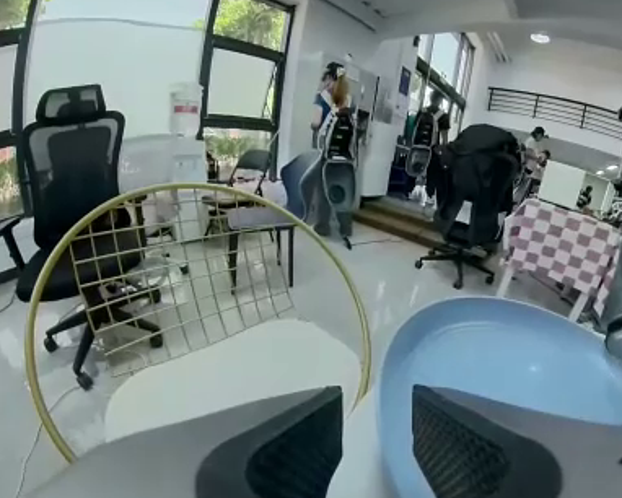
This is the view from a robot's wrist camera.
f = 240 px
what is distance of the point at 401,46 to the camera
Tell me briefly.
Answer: Around 2.93m.
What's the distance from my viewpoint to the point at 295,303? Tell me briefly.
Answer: About 1.34m.
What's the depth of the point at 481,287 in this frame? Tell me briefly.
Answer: About 1.49m.
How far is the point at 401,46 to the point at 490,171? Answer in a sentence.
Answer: My estimate is 3.14m.
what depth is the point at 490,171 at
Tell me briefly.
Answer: Close to 1.17m.
